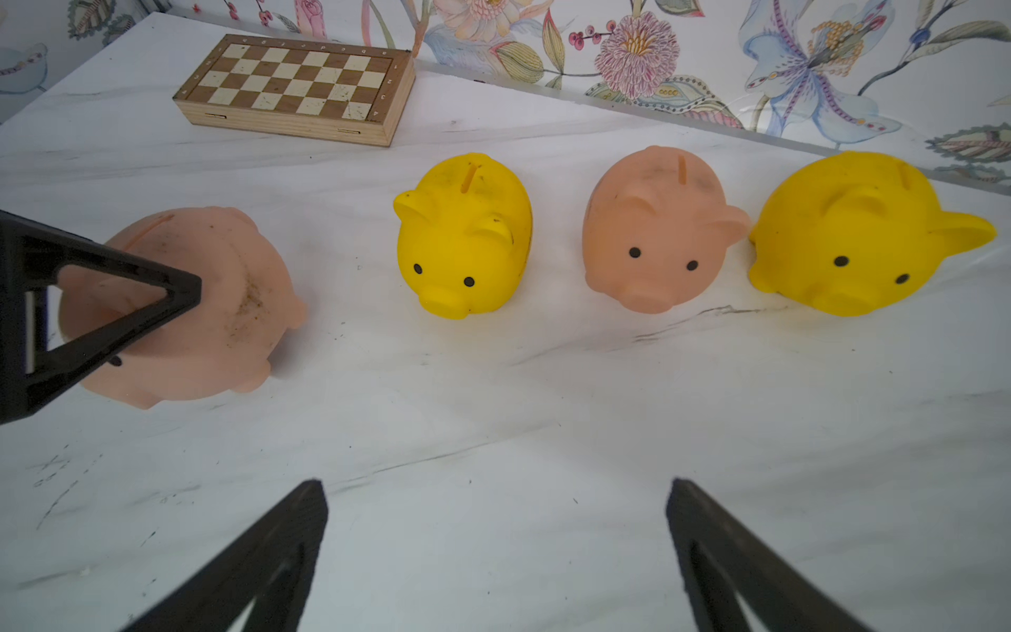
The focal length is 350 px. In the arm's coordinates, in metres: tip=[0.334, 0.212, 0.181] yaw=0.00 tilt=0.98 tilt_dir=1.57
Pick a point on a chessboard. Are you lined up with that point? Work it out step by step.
Chessboard: pixel (331, 90)
Spot straight below the gripper: (495, 514)
Offset right in the picture ≈ -0.183 m
Offset up in the picture ≈ 0.380 m
Picture right, in the arm's axes = (cos(yaw), sin(yaw)) = (cos(0.00), sin(0.00)) = (1.000, 0.000)
Picture up, in the arm's axes = (-sin(yaw), cos(yaw)) = (0.000, 1.000)
Move = offset right × picture right + offset up × picture up = -0.183 × (1.000, 0.000) + 0.380 × (0.000, 1.000) = (-0.183, 0.380) m
Target = tip + move = (0.334, 0.212) + (-0.183, 0.380) = (0.151, 0.592) m
Length of the move = √((-0.183)² + 0.380²) = 0.422 m
Lined up (within 0.02 m)? 0.422 ≥ 0.02, so no
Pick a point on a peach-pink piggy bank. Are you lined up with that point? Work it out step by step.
Peach-pink piggy bank: pixel (661, 227)
Spot straight below the gripper: (495, 514)
Offset right in the picture ≈ 0.106 m
Offset up in the picture ≈ 0.150 m
Picture right, in the arm's axes = (cos(yaw), sin(yaw)) = (cos(0.00), sin(0.00)) = (1.000, 0.000)
Picture up, in the arm's axes = (-sin(yaw), cos(yaw)) = (0.000, 1.000)
Move = offset right × picture right + offset up × picture up = 0.106 × (1.000, 0.000) + 0.150 × (0.000, 1.000) = (0.106, 0.150) m
Target = tip + move = (0.334, 0.212) + (0.106, 0.150) = (0.440, 0.362) m
Length of the move = √(0.106² + 0.150²) = 0.184 m
Lined up (within 0.02 m)? 0.184 ≥ 0.02, so no
